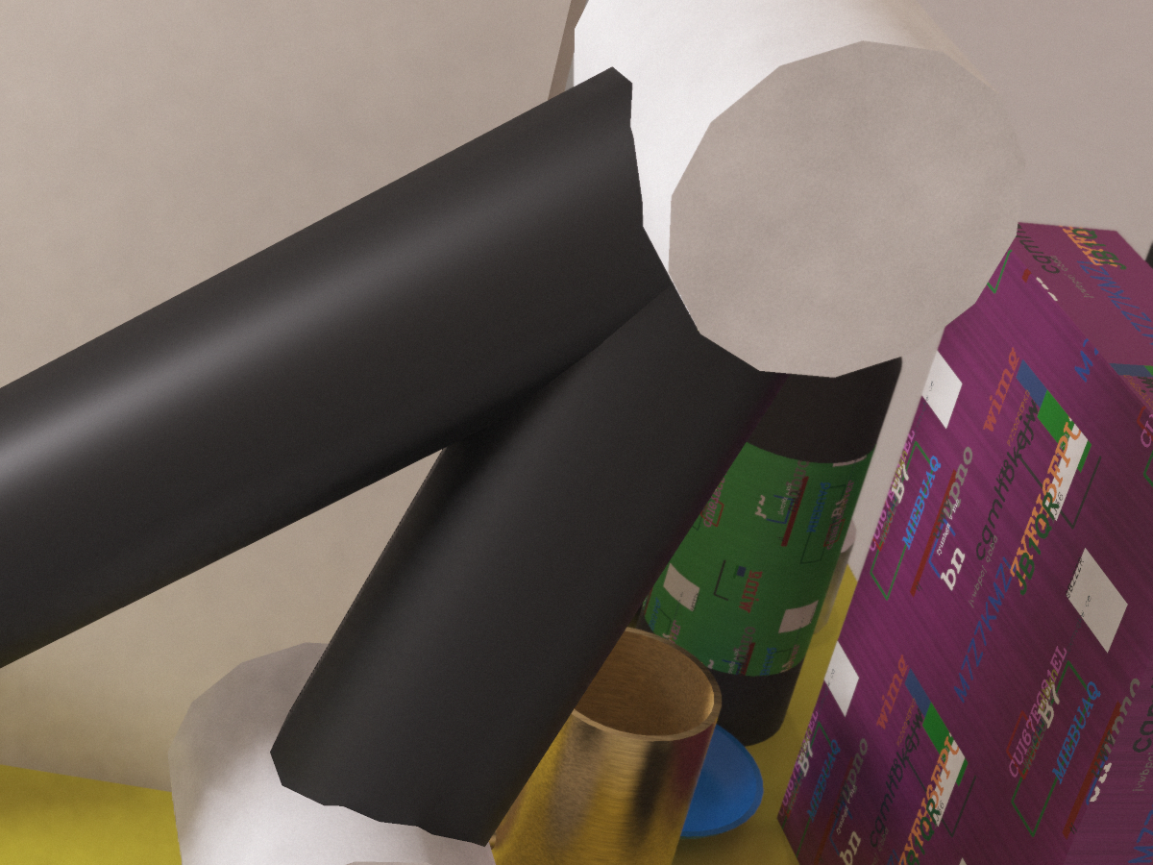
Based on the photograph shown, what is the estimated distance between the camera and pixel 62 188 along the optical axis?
2.679 feet

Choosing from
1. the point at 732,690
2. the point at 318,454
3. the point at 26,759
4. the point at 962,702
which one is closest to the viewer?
the point at 318,454

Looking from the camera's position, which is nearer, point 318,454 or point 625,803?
point 318,454

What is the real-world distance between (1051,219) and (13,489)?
3420 millimetres

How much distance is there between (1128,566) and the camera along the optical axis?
77.8 centimetres

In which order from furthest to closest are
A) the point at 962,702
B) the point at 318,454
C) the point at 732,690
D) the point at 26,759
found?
the point at 732,690 > the point at 26,759 > the point at 962,702 > the point at 318,454

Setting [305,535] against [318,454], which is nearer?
[318,454]

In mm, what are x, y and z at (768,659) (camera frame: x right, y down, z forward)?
(83, 98, 1035)

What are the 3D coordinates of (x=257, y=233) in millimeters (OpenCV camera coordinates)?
(-110, -69, 826)

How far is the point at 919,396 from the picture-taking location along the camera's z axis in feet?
10.798

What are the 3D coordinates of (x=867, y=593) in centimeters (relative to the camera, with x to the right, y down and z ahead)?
(11.5, 6.4, 95.2)

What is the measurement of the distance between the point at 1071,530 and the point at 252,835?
0.961ft

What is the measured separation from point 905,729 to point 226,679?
0.275 metres

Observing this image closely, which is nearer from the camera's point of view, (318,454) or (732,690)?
(318,454)

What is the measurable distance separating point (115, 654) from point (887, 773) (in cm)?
30.0

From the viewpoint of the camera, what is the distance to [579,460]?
67.0 cm

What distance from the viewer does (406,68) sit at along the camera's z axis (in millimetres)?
797

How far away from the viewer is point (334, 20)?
78.8 cm

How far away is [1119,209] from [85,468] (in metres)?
3.564

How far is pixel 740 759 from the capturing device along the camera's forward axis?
1028mm

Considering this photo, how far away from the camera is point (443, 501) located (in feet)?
2.284

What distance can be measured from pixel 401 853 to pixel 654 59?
247mm

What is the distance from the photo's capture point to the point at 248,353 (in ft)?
2.173
